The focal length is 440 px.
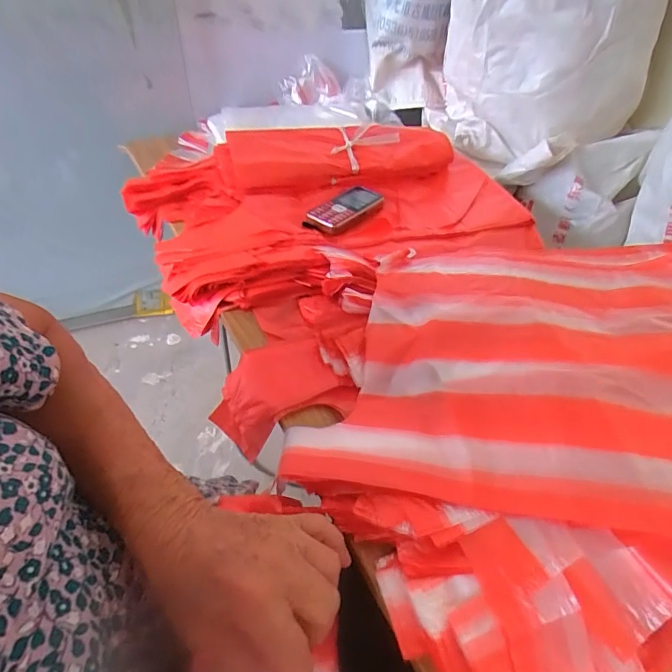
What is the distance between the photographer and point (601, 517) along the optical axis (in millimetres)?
294

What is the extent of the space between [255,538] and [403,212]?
52.4cm

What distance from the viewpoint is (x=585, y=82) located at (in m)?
0.691

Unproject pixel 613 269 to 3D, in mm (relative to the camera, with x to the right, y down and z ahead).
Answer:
(290, -69, 460)

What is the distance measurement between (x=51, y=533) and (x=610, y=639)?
0.330 metres

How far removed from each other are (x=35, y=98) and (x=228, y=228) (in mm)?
694

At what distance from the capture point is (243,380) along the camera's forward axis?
0.446 metres

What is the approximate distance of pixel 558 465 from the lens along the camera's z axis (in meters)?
0.313

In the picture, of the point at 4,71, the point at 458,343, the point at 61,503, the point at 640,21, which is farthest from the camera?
the point at 4,71

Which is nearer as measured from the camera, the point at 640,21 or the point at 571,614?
the point at 571,614

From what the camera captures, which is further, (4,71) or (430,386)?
(4,71)

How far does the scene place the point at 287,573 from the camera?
0.856 feet

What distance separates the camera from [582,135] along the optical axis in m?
0.784

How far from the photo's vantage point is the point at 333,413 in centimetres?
41.0

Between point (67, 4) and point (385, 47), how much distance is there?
1.784 ft

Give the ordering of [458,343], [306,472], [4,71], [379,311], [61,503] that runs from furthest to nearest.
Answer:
1. [4,71]
2. [379,311]
3. [458,343]
4. [306,472]
5. [61,503]

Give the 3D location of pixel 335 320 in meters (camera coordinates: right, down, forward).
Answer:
(0.000, -0.016, 0.454)

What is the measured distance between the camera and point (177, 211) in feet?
2.124

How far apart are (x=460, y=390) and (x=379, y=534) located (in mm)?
132

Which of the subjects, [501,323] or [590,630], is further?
[501,323]

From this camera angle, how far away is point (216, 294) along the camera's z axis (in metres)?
0.515

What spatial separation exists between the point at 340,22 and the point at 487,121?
37.2cm

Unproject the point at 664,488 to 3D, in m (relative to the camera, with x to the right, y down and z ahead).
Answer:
(0.220, 0.102, 0.296)
